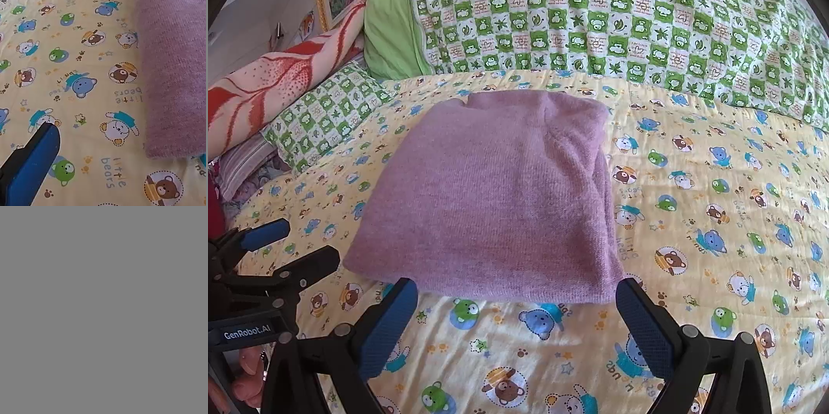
Distance of the spot at column 171, row 59 from the lens? A rough figure will do. Spell it out.
Answer: Seventeen centimetres.
Range to the spot at column 122, row 162? A rough figure will do. Spell it out.
Answer: Nineteen centimetres.
is the spot at column 26, row 117 more distant from the lens than the spot at column 203, row 165
Return a boolean.
Answer: True
depth of the spot at column 61, row 41
A rough figure will do. Spell it out.
Answer: Thirty centimetres.
